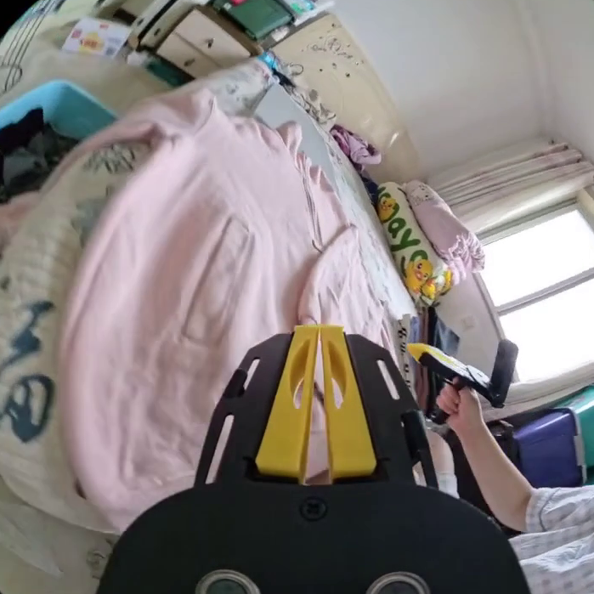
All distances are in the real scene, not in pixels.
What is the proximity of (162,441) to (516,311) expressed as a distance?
246.0 cm

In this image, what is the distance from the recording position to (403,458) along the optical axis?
0.05 meters

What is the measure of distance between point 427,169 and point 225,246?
2802 mm

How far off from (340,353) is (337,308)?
0.36 metres

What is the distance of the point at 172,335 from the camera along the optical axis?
0.18m

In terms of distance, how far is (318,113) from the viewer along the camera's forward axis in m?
1.39

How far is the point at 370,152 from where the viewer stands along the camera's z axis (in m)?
1.89

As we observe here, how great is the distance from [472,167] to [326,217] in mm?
2483

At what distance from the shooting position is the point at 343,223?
28.35 inches

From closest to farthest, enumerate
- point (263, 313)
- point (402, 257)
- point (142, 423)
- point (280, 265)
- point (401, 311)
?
1. point (142, 423)
2. point (263, 313)
3. point (280, 265)
4. point (401, 311)
5. point (402, 257)

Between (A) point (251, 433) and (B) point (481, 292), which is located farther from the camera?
(B) point (481, 292)

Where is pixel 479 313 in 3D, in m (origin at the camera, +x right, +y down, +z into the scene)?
(1.482, 0.106, 1.580)

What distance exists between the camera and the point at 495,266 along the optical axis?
1.80 m

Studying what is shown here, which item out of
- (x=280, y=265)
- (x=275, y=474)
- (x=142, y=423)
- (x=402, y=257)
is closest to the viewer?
(x=275, y=474)

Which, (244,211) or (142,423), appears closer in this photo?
(142,423)

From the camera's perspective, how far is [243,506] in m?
0.04

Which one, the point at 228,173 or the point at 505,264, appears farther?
the point at 505,264

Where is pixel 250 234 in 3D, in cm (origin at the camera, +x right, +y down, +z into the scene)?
(-6.0, -8.0, 29.9)

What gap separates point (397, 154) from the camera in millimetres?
2080

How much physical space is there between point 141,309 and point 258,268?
0.15 meters

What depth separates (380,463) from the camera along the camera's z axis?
0.06 metres

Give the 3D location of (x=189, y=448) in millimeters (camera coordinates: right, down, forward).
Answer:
(-83, 109, 144)

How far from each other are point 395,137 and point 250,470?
2657 millimetres
